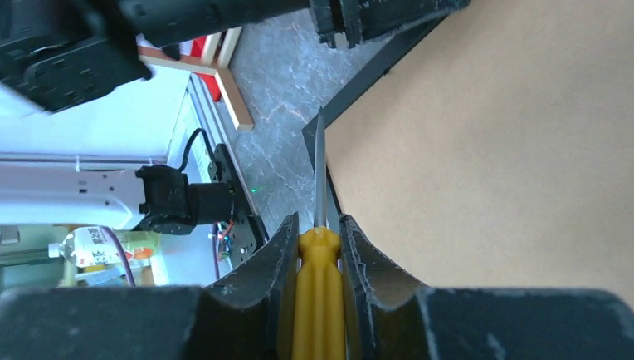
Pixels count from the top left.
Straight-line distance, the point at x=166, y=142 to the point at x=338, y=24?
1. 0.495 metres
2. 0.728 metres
2
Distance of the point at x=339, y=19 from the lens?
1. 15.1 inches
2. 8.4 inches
2
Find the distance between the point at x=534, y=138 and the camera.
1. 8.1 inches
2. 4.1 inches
1
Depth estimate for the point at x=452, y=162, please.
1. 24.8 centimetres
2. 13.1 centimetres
1
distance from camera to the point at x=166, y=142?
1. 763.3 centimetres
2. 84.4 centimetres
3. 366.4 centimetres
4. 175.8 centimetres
2
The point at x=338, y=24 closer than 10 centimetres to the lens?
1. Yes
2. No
2
